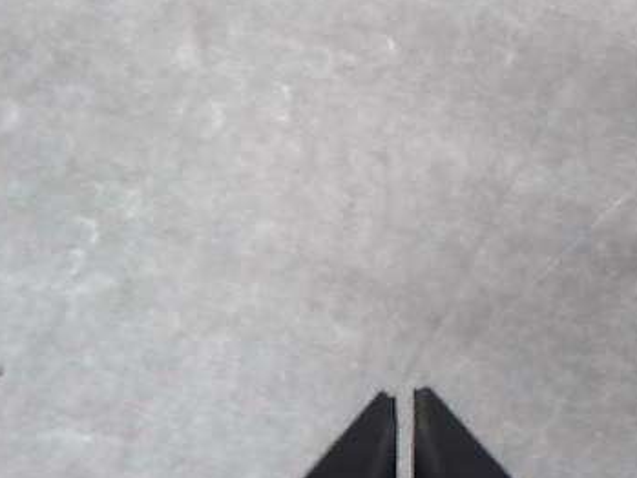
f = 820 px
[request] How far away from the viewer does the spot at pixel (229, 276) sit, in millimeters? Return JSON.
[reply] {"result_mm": 303}
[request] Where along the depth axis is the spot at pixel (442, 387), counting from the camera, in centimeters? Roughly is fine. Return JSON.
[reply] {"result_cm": 27}
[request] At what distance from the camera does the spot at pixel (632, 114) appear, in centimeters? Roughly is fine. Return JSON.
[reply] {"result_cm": 29}
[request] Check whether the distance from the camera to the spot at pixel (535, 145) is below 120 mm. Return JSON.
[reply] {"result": false}
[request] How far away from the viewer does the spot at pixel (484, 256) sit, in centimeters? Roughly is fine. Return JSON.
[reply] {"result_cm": 28}
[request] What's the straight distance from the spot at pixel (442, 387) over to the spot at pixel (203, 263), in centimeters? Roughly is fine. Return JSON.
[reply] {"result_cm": 10}
